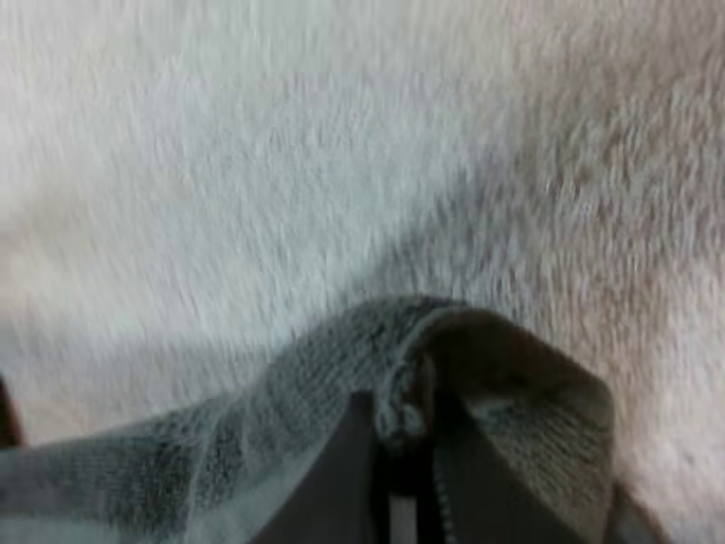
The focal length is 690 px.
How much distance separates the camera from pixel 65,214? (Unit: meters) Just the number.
0.365
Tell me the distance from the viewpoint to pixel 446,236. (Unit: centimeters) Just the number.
24.0
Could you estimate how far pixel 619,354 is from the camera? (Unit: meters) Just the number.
0.214
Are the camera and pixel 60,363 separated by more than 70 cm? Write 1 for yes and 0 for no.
0
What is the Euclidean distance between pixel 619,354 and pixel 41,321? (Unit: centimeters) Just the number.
32.4
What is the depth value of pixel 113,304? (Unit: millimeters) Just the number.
360
